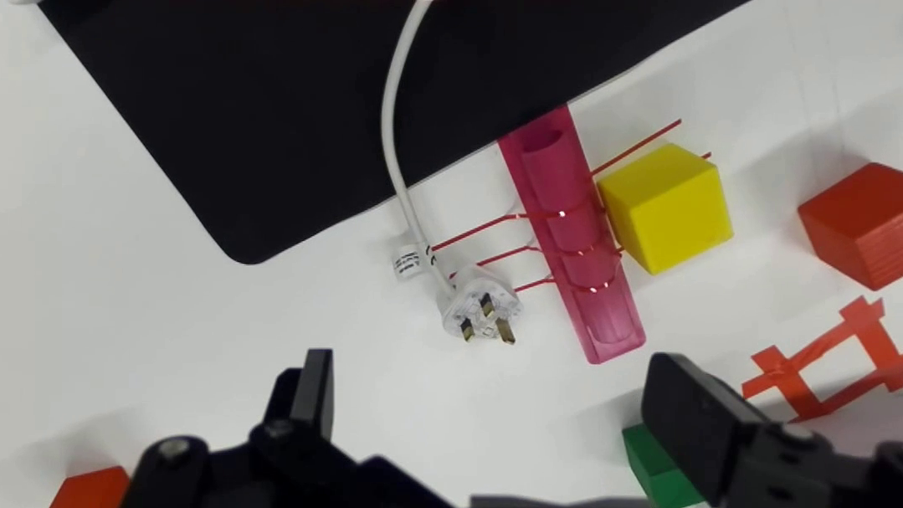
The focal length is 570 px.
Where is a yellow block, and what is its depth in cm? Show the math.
Position in the image: (664, 197)
Edges: (644, 156), (692, 256)
Span in pixels = sqrt((692 - 644)^2 + (256 - 156)^2) = 111 px
Actual span ≈ 6.5 cm
Distance = focal length * actual span / span in pixels = 570 * 6.5 / 111 = 33.4 cm
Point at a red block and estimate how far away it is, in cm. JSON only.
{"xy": [861, 218], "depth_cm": 34.2}
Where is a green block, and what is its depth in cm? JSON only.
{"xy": [671, 492], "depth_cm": 43.5}
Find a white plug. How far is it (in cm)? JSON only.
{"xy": [481, 308], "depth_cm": 36.5}
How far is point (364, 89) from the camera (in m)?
0.323
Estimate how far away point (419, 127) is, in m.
0.334
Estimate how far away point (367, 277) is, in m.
0.386
